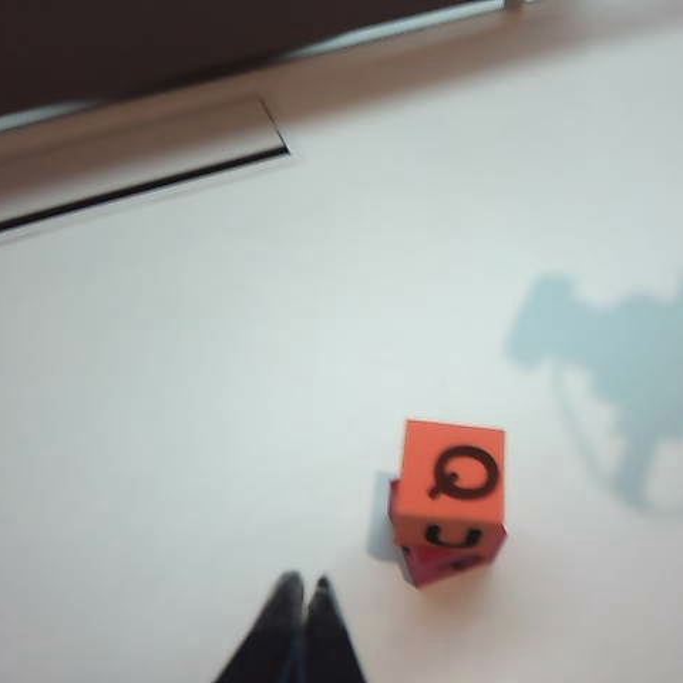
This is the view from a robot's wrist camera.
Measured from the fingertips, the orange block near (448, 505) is 0.228 m away.
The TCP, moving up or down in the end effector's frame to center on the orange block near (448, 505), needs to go 0.142 m down.
